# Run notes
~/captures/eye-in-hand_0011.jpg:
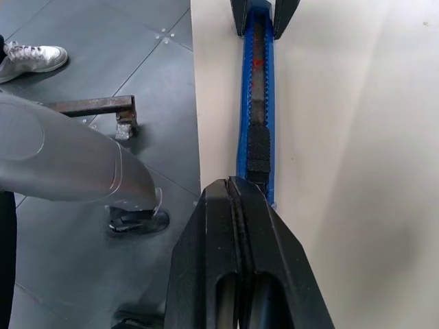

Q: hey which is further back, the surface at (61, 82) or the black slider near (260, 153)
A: The surface at (61, 82).
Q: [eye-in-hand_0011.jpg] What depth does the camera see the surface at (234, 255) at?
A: 6.0 cm.
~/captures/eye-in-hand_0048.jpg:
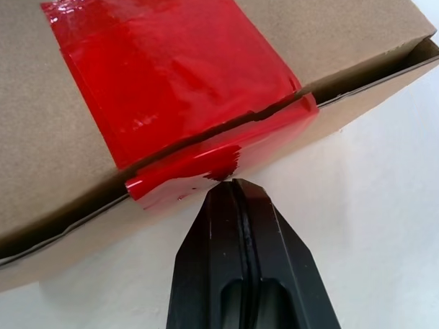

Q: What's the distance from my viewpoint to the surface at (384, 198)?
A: 12.8 cm.
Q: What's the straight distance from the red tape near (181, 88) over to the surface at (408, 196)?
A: 11.7 cm.
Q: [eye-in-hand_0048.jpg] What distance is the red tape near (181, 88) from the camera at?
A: 6.6 cm.
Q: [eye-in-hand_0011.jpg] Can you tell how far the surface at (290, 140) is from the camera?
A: 12.6 cm.
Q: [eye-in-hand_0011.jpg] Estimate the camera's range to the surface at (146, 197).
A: 46.2 cm.
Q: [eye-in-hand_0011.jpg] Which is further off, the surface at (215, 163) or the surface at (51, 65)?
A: The surface at (51, 65).
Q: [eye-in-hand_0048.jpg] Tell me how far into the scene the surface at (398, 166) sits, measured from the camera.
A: 13.2 cm.
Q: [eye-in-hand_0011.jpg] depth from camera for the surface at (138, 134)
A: 92.4 cm.
